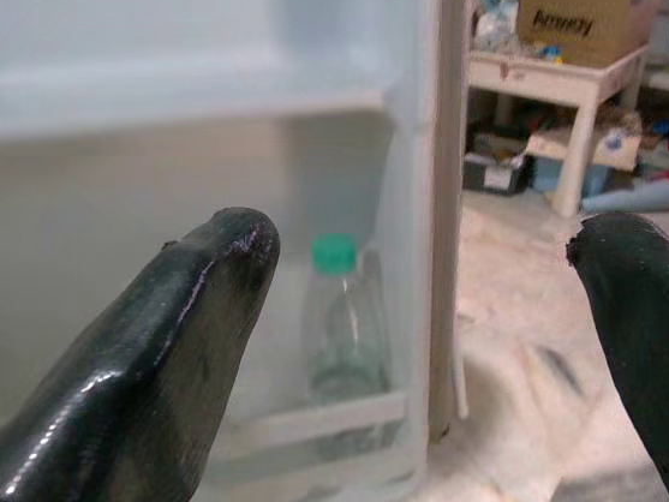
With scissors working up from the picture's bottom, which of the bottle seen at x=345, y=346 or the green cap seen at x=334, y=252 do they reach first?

the bottle

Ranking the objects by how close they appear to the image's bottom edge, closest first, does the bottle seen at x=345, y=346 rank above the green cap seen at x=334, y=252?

yes

